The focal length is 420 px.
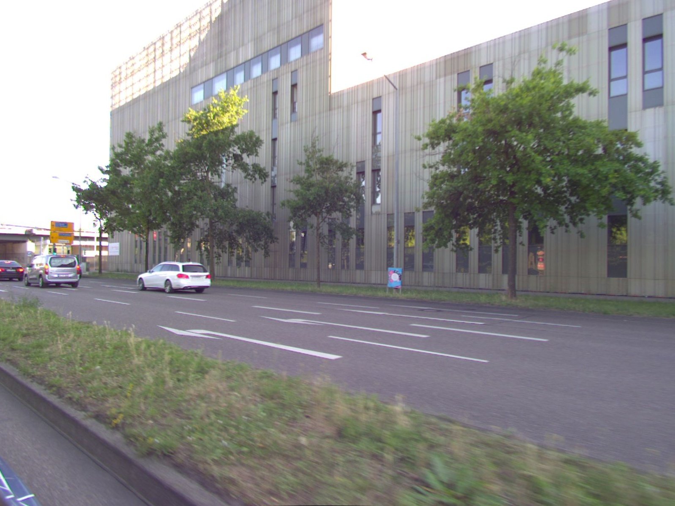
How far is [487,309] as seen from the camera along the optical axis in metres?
15.2

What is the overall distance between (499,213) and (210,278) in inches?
614

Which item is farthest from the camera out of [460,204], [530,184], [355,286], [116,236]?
[116,236]

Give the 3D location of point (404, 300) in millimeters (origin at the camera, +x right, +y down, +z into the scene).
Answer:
(2765, 1923, 17431)

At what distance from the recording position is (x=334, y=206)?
23298 mm

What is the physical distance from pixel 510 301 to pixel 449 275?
9.32 meters

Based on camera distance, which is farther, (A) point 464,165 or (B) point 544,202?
(B) point 544,202

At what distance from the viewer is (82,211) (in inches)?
1773

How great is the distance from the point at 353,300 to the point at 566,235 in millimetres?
11204

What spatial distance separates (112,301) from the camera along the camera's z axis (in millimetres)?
15170

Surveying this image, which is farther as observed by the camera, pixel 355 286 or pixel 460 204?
pixel 355 286

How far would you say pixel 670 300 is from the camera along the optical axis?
1571 cm

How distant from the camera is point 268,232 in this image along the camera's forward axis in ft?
97.3

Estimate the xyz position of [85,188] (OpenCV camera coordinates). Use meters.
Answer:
(-24.68, -6.16, 40.35)

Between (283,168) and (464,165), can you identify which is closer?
(464,165)

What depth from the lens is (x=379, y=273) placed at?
1109 inches

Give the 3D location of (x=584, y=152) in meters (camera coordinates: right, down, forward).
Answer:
(8.31, -3.31, 14.39)

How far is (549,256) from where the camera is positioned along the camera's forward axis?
21.6 m

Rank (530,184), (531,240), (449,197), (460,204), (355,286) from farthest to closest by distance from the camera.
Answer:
(355,286) > (531,240) > (460,204) > (449,197) > (530,184)

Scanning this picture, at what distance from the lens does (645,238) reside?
19.2 meters

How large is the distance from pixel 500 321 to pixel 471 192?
543 centimetres

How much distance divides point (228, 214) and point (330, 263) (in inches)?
327

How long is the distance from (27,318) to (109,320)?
1682 millimetres
